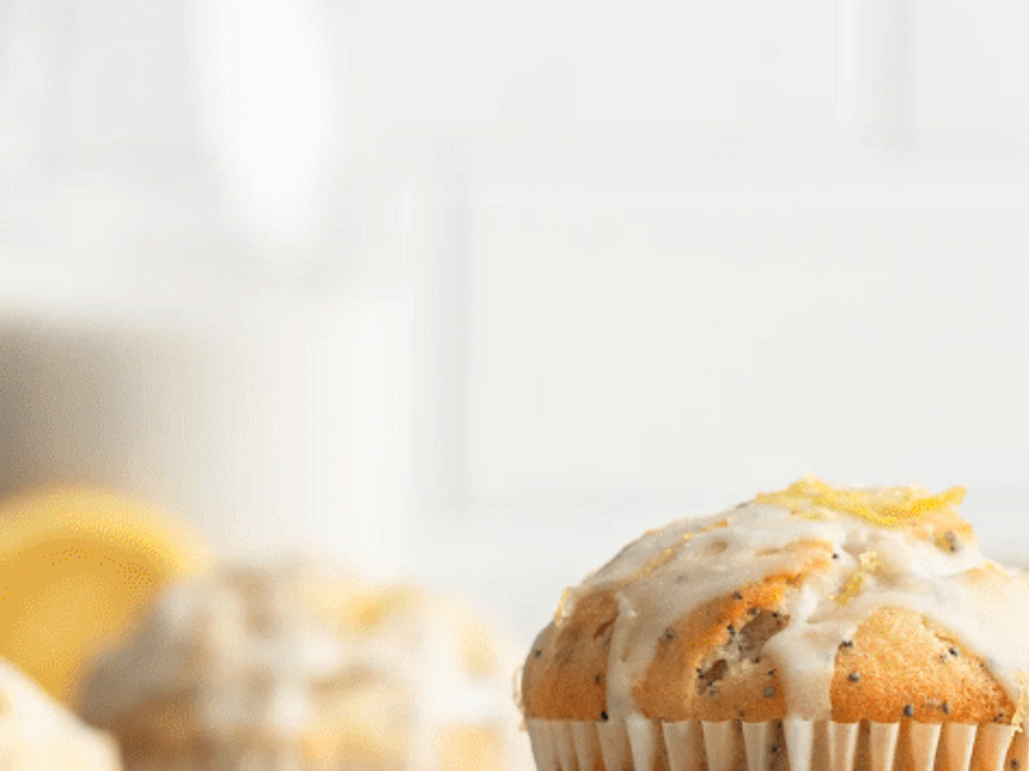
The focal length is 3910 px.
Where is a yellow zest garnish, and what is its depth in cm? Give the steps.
Location: (865, 502)
Endpoints: (758, 496), (956, 507)
Span in the image = √((956 − 758)² + (507 − 496)²) = 198 px
Real span ≈ 2.3 cm
Distance from the camera = focal length × real span / span in the image = 3910 × 2.3 / 198 = 45.4 cm
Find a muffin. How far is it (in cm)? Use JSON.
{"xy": [821, 767], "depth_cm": 43.7}
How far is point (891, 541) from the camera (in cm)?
44.6
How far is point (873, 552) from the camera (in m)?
0.45
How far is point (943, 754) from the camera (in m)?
0.44
